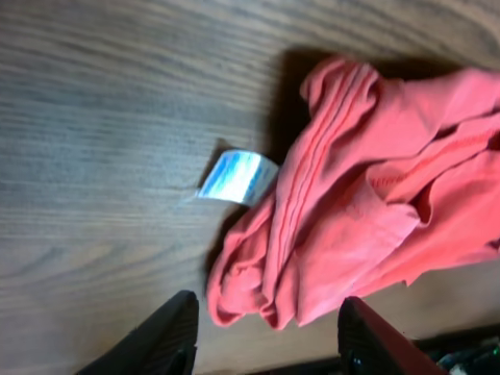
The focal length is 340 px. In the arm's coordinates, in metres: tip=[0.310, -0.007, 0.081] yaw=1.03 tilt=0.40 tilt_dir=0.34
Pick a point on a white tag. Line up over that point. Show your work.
White tag: at (243, 173)
Going straight down, the gripper lands at: (210, 139)
Gap right in the picture ≈ 0.014 m
Gap up in the picture ≈ -0.023 m
Picture right, in the arm's axes = (cos(yaw), sin(yaw)) = (cos(1.03), sin(1.03)) = (0.515, 0.857)
Picture up, in the arm's axes = (-sin(yaw), cos(yaw)) = (-0.857, 0.515)
Move = gap right × picture right + gap up × picture up = 0.014 × (0.515, 0.857) + (-0.023) × (-0.857, 0.515) = (0.027, 0.000) m
New position = tip + move = (0.310, -0.007) + (0.027, 0.000) = (0.337, -0.007) m
Distance to move = √(0.027² + 0.000²) = 0.027 m
Lined up before the move (within 0.02 m)? 0.027 ≥ 0.02, so no
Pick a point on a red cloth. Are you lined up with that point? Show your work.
Red cloth: at (421, 155)
Going straight down, the gripper lands at: (210, 139)
Gap right in the picture ≈ 0.086 m
Gap up in the picture ≈ 0.002 m
Picture right, in the arm's axes = (cos(yaw), sin(yaw)) = (cos(1.03), sin(1.03)) = (0.515, 0.857)
Picture up, in the arm's axes = (-sin(yaw), cos(yaw)) = (-0.857, 0.515)
Move = gap right × picture right + gap up × picture up = 0.086 × (0.515, 0.857) + 0.002 × (-0.857, 0.515) = (0.043, 0.075) m
New position = tip + move = (0.310, -0.007) + (0.043, 0.075) = (0.353, 0.068) m
Distance to move = √(0.043² + 0.075²) = 0.086 m
Lined up (within 0.02 m)? 0.086 ≥ 0.02, so no
